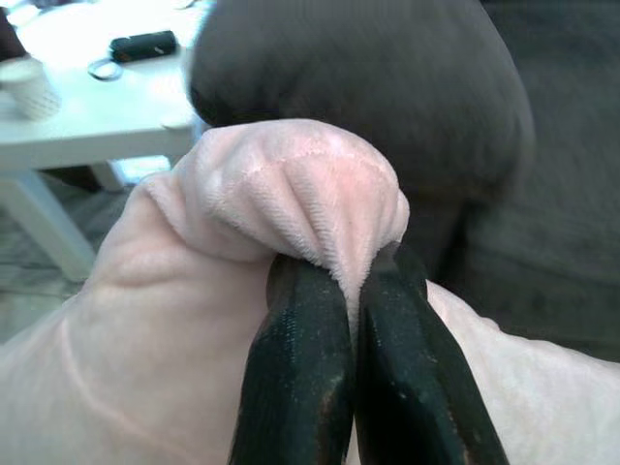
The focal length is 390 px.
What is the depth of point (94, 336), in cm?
11.8
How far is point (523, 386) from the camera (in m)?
0.15
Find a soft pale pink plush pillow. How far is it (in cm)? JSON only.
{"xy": [243, 223], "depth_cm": 7.8}
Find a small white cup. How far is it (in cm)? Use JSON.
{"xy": [30, 88], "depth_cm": 56.5}
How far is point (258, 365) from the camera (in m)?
0.06
